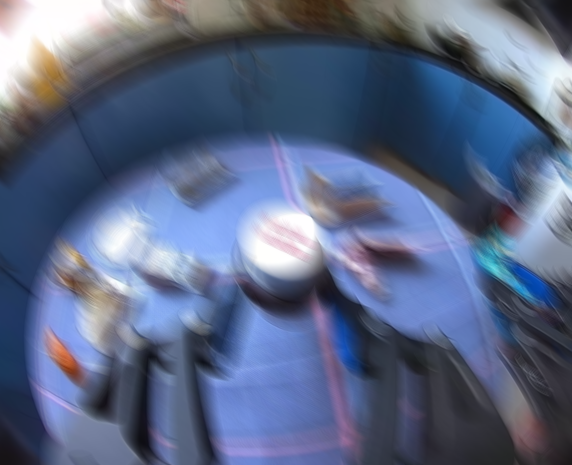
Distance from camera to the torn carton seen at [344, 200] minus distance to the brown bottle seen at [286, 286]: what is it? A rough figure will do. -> My estimate is 13 cm.
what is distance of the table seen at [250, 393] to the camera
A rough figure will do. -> I'd say 13 cm.
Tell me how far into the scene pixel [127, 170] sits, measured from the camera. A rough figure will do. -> The camera is 36 cm from pixel [127, 170].
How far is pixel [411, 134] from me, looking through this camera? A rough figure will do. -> Somewhere near 114 cm.
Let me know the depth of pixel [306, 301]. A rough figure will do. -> The depth is 9 cm.
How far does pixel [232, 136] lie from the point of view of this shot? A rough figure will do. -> Its depth is about 51 cm.
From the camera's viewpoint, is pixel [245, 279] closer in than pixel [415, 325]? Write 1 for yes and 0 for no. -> 1
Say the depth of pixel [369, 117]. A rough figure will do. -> The depth is 97 cm.
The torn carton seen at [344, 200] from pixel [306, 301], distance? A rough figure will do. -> Best guess: 14 cm.
